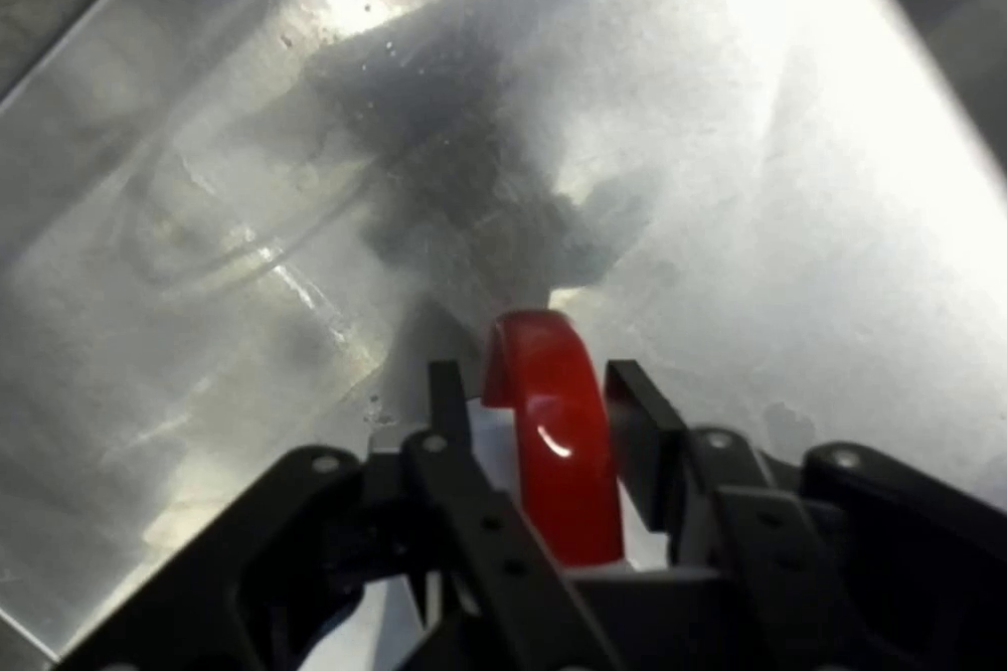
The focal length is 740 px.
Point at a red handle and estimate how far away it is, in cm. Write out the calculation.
Location: (540, 380)
Endpoints: (519, 449), (606, 423)
Apparent span = sqrt((606 - 519)^2 + (449 - 423)^2) = 91 px
Real span ≈ 1.8 cm
Distance from the camera = focal length * real span / apparent span = 740 * 1.8 / 91 = 14.6 cm
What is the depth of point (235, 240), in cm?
21.1
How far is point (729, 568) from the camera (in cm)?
9.4
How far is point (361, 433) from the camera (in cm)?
23.0
